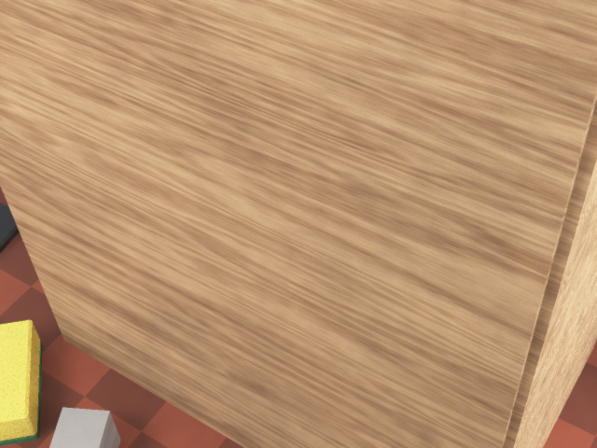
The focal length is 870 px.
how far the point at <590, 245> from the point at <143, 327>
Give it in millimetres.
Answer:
About 318 mm.
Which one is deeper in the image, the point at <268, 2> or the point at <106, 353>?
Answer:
The point at <106, 353> is deeper.
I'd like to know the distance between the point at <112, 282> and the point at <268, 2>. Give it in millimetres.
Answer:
About 293 mm apart.
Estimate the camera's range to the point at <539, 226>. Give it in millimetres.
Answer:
314 mm or so.
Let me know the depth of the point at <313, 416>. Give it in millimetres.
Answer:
524 mm from the camera.
